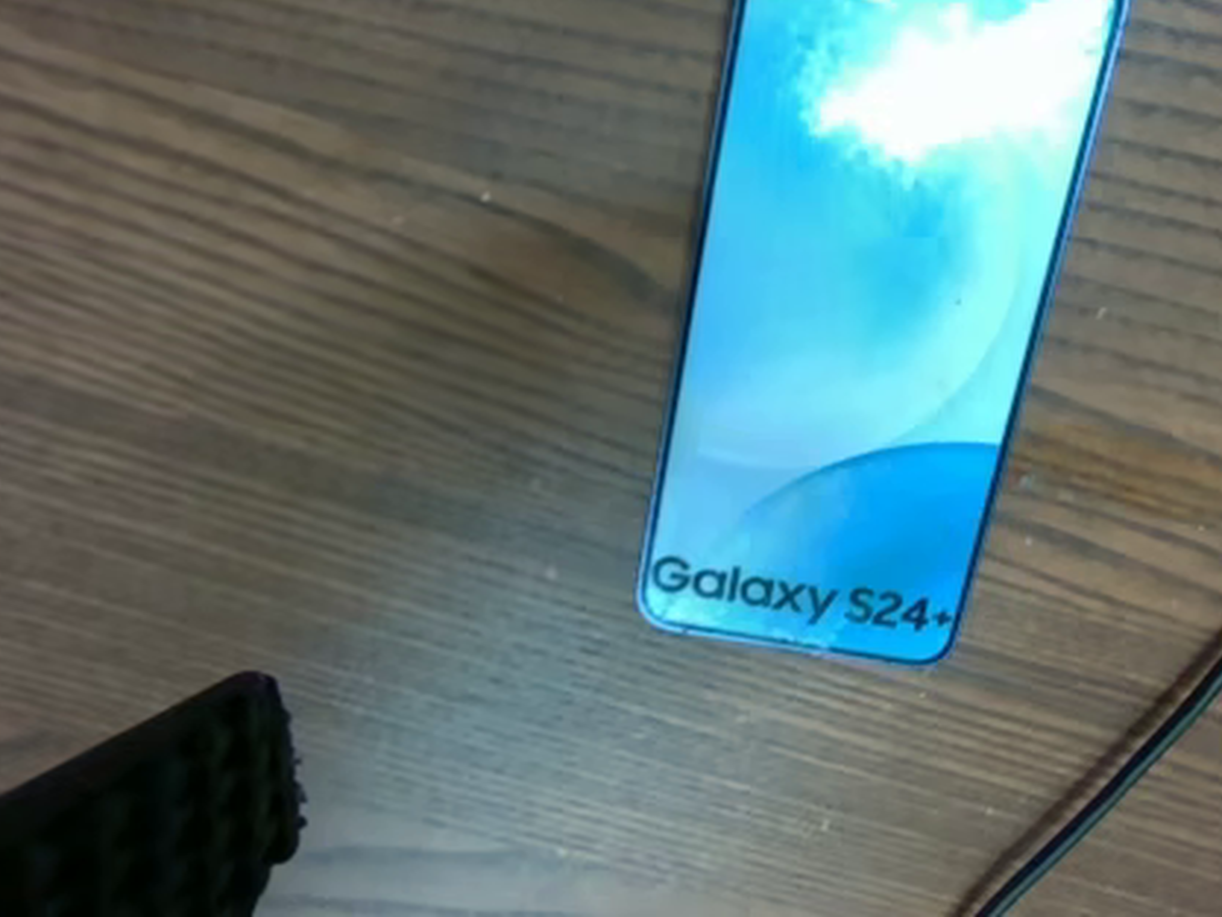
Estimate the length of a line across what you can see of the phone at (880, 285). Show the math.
True size ~ 7.4 cm
Opposite edges: (696, 254), (1045, 313)
Size in the image = sqrt((1045 - 696)**2 + (313 - 254)**2) = 354 px
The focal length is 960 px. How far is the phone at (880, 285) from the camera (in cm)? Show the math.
Distance = focal length * true size / size in the image = 960 * 7.4 / 354 = 20.1 cm
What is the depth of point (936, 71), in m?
0.188
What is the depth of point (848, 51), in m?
0.186
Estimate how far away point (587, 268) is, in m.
0.205
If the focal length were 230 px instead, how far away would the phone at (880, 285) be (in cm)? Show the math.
Distance = focal length * true size / size in the image = 230 * 7.4 / 354 = 4.8 cm
